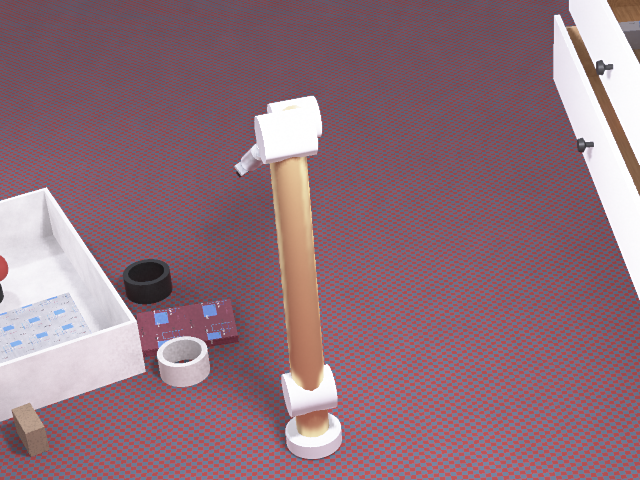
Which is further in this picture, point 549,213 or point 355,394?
point 549,213

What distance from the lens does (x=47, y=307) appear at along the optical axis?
2.813m

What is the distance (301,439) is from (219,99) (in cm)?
145.4

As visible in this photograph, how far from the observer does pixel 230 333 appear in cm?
278.9

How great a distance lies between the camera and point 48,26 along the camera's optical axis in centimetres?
421.6

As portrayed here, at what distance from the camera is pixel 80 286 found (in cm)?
299.7

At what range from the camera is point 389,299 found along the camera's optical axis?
2.875 metres

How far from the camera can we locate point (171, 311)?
287.0cm

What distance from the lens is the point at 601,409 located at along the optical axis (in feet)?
8.311

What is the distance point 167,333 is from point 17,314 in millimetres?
300

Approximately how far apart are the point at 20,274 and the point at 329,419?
2.936 feet

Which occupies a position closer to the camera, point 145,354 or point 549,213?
point 145,354

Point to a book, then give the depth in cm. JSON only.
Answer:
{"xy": [188, 323], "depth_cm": 282.9}

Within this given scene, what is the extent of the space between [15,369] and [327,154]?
109.8 cm

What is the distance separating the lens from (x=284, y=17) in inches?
162.97

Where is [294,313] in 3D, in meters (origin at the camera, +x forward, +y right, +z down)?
(2.326, -0.042, 0.122)

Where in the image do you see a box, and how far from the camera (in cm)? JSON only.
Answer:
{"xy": [30, 429], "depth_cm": 251.9}

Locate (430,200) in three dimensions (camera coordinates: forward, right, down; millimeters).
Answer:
(3195, 251, -90)

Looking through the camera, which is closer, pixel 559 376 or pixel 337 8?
pixel 559 376
